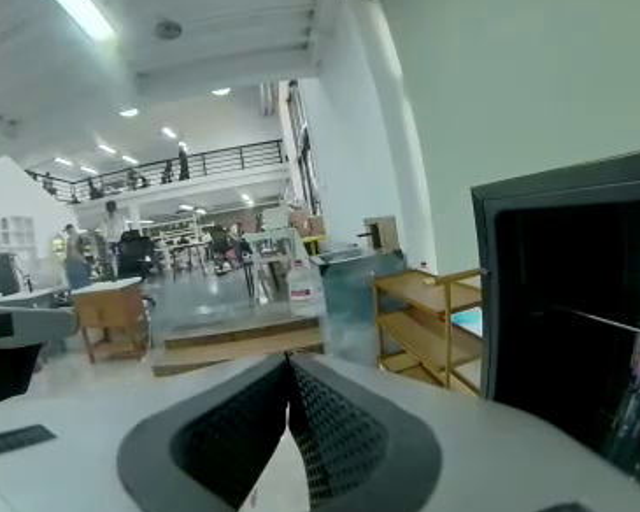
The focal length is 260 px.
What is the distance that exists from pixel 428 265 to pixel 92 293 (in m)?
2.841

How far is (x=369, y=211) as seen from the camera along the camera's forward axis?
2.071 meters

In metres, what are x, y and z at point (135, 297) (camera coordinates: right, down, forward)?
(-1.851, 0.468, 2.331)

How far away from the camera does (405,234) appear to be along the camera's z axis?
5.113 feet

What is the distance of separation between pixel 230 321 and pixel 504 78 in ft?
8.842

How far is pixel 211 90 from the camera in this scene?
2.294 m

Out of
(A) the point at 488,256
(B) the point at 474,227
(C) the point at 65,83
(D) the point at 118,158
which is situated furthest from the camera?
(D) the point at 118,158

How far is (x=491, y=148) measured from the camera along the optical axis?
985 mm

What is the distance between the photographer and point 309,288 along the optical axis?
2.468m

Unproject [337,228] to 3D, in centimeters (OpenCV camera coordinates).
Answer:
(21.6, -32.6, 320.4)

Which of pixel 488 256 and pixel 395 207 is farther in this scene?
pixel 395 207

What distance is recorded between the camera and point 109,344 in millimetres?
2279

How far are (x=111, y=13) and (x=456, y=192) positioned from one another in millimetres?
2720

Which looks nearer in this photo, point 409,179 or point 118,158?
point 409,179

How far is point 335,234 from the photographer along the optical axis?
3317 millimetres

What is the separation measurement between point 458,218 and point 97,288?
3.001 m

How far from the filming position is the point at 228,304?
2.980 meters
